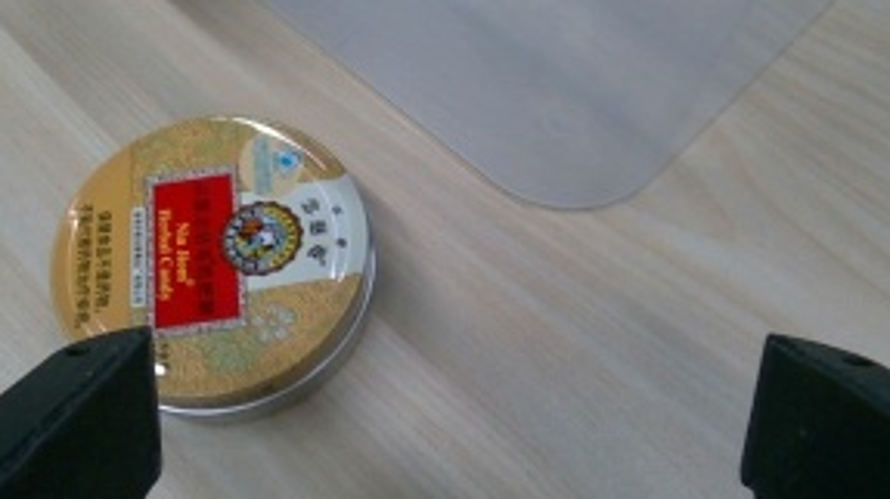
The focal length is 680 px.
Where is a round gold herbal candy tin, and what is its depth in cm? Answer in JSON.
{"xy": [218, 252], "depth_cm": 14.6}
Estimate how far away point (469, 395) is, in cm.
15.5
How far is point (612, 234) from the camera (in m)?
0.17
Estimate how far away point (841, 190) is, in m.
0.17
